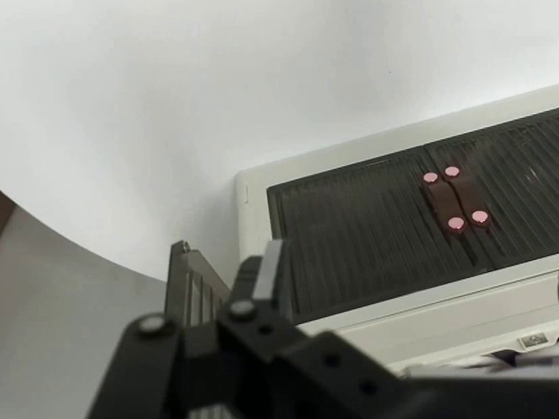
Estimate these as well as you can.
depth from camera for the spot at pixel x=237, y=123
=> 58.4 cm
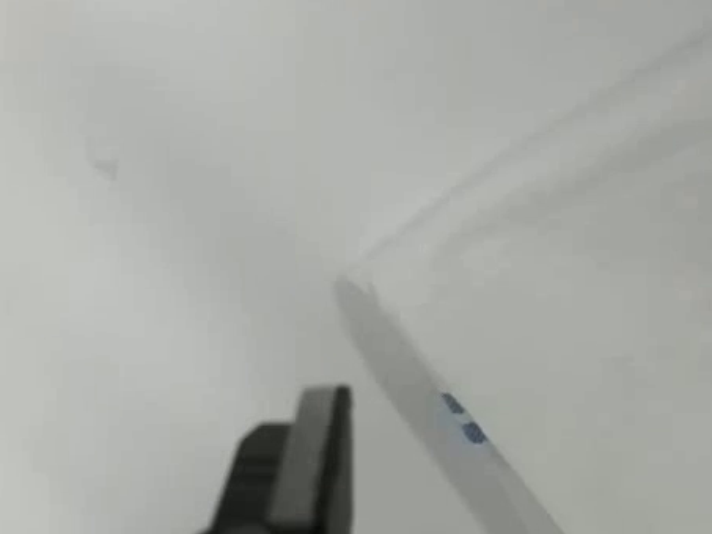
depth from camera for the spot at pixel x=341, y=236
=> 39.8 cm
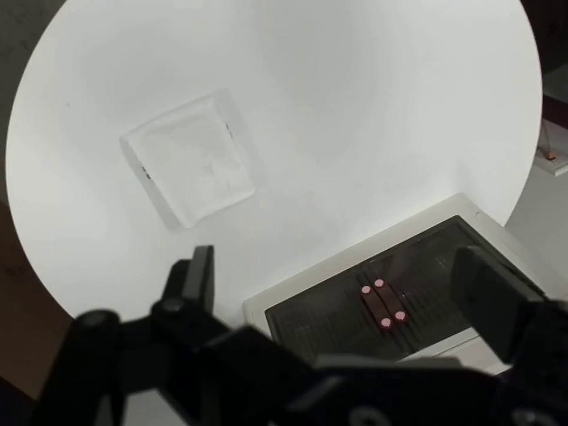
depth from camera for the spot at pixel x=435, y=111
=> 70.8 cm
